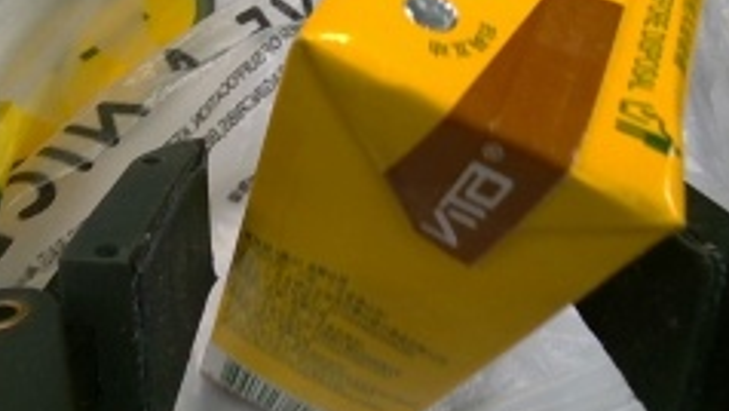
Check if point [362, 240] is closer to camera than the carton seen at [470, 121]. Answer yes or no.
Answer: no
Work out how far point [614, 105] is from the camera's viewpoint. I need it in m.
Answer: approx. 0.067 m
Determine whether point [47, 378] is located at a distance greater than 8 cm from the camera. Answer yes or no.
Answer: no
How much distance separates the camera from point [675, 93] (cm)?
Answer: approx. 7.0 cm
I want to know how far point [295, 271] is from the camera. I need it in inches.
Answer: approx. 3.7 in
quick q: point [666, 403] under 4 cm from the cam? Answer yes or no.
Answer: no
